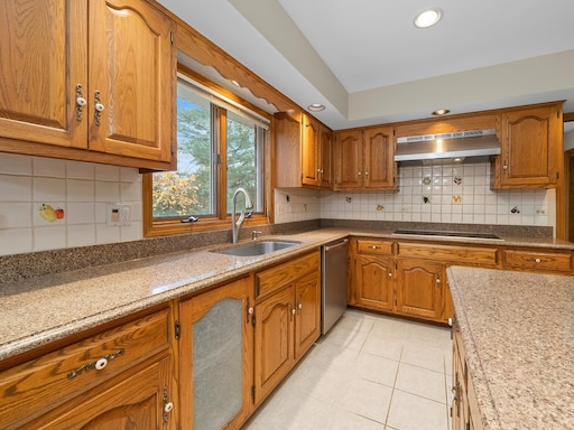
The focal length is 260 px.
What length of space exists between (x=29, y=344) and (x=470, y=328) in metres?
1.03

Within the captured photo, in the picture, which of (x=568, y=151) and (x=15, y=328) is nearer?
(x=15, y=328)

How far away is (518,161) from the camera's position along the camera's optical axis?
2157 mm

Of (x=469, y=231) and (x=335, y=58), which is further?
(x=469, y=231)

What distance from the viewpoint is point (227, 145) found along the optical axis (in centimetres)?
216

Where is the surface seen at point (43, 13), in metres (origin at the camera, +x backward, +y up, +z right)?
(-0.91, 0.63, -0.75)

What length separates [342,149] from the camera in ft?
10.0

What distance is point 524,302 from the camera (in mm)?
743

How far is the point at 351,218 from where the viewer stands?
3297mm

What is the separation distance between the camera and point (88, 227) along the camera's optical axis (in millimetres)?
1305

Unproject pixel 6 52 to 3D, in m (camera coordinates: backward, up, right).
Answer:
(-0.84, 0.47, -0.80)

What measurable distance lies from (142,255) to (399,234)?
2.21 meters

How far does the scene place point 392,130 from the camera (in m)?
2.72

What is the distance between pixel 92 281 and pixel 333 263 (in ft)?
5.74

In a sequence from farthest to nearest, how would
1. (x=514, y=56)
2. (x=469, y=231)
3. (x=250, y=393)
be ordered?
(x=469, y=231) > (x=514, y=56) > (x=250, y=393)

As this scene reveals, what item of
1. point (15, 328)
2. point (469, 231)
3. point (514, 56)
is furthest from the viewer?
point (469, 231)

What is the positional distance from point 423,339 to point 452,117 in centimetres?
211

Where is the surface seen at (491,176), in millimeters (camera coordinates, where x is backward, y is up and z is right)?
(-2453, 390, 2087)

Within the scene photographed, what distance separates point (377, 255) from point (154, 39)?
237cm

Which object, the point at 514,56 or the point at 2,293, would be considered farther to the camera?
the point at 514,56

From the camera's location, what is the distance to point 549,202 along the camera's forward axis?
226 centimetres

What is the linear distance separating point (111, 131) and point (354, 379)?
1933mm

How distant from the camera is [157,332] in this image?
0.94 m
